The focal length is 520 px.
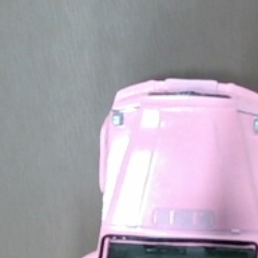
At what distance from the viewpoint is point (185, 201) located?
13.9 cm

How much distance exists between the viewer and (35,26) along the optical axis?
0.167 metres

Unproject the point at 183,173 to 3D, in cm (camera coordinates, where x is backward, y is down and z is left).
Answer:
(-14.0, 1.2, -1.5)

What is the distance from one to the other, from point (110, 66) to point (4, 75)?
33 millimetres

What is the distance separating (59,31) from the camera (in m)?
0.165

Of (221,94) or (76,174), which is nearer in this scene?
(221,94)

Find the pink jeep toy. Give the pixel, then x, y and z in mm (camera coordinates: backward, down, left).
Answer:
(187, 214), at (-138, 23, -16)

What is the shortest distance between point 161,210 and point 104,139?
1.15 inches

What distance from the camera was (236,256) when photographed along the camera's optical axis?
0.132 metres

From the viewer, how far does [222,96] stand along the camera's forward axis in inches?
5.62

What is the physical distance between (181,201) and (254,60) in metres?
0.050

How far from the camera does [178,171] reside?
5.54 inches

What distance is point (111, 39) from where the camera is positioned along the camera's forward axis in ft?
0.533

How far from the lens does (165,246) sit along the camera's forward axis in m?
0.137

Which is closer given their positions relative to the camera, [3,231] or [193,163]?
[193,163]

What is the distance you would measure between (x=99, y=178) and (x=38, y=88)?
34 millimetres

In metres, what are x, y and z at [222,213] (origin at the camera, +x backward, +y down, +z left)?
(-0.137, 0.023, -0.025)
